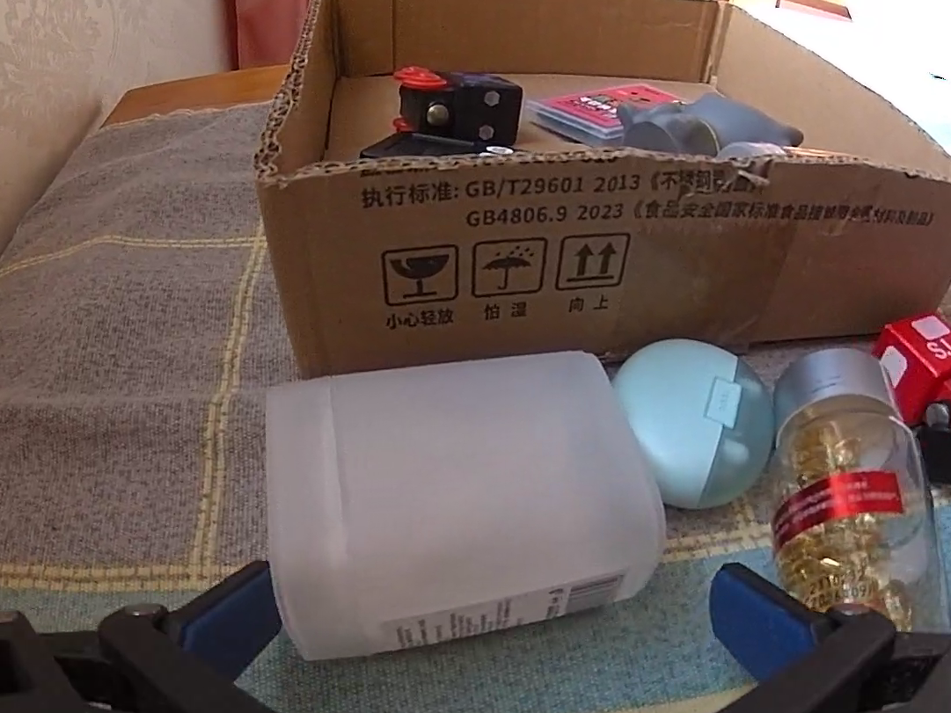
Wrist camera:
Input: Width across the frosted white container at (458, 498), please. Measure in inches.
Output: approximately 3.2 in
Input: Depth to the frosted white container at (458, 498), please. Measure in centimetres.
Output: approximately 13.2 cm
